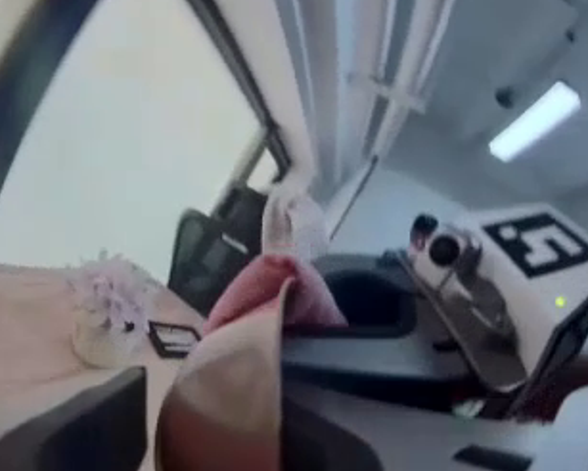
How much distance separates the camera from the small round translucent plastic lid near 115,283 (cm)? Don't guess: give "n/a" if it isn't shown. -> n/a
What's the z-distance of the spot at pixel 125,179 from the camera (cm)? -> 101.6 cm
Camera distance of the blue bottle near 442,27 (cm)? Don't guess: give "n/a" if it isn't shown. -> n/a
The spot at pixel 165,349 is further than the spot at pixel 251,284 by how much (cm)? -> 41.7 cm
